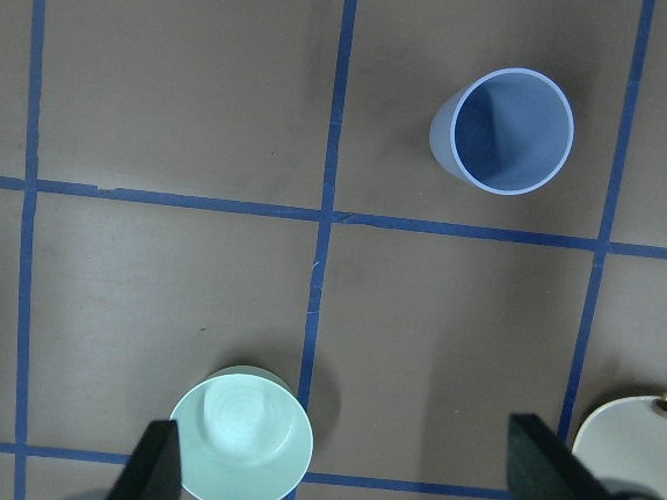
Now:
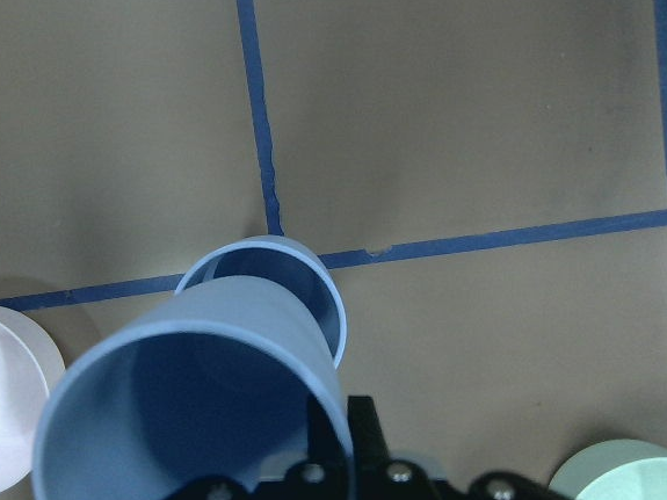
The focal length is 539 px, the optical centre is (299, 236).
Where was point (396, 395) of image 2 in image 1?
[99, 299]
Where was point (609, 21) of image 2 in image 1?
[303, 64]
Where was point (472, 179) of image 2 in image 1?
[185, 153]
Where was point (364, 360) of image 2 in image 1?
[81, 267]
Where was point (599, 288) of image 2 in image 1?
[260, 255]
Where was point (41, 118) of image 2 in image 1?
out of view
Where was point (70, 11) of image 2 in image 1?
out of view
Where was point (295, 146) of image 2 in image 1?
[59, 95]
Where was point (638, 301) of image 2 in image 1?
[286, 270]
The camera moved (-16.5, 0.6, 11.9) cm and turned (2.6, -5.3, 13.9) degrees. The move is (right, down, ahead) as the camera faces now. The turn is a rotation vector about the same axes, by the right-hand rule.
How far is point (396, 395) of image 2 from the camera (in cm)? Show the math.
Match in image 1: (99, 299)
Lens distortion: small
Without the rotation = (99, 299) rotated by (-2.6, 5.3, -13.9) degrees = (175, 361)
Disparity in x = 175 - 396 = -221 px
Pixels from centre = 175 - 299 = -124 px
Depth = (focal length * move right - pixels from centre * move ahead) / disparity = (539 * (-16.5) - (-124) * 11.9) / (-221) = (-8893.5 - (-1475.6)) / (-221) = -7417.9 / (-221) = 33.6 cm
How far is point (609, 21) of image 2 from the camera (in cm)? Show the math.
Match in image 1: (303, 64)
Lens distortion: small
Without the rotation = (303, 64) rotated by (-2.6, 5.3, -13.9) degrees = (314, 88)
Disparity in x = 314 - 609 = -295 px
Pixels from centre = 314 - 299 = 15 px
Depth = (focal length * move right - pixels from centre * move ahead) / disparity = (539 * (-16.5) - 15 * 11.9) / (-295) = (-8893.5 - 178.5) / (-295) = -9072 / (-295) = 30.8 cm
